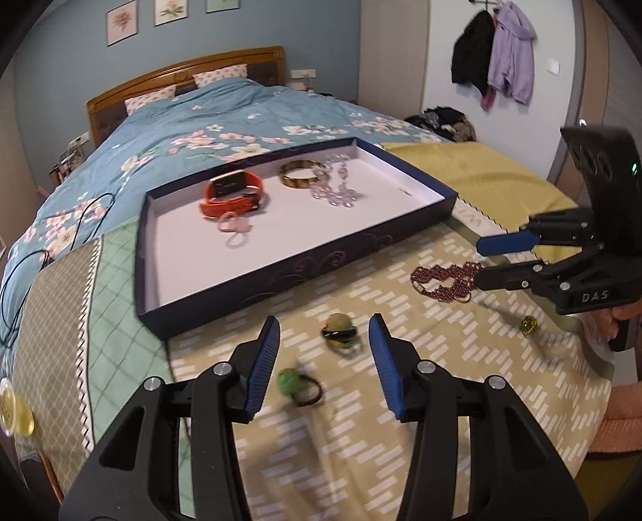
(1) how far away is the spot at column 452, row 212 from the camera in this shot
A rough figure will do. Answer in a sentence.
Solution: The spot at column 452, row 212 lies at roughly 24 centimeters from the camera.
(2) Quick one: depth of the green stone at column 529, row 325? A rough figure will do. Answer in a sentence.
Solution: The green stone at column 529, row 325 appears at a camera distance of 14 centimeters.
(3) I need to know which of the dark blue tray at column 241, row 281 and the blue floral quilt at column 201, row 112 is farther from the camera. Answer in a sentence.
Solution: Between the dark blue tray at column 241, row 281 and the blue floral quilt at column 201, row 112, the object deeper in the scene is the blue floral quilt.
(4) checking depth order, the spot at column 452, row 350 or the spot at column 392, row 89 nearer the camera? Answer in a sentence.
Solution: For the spot at column 452, row 350 versus the spot at column 392, row 89, closer to the camera is the spot at column 452, row 350.
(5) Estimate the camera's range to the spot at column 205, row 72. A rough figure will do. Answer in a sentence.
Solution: The camera is separated from the spot at column 205, row 72 by 141 centimeters.
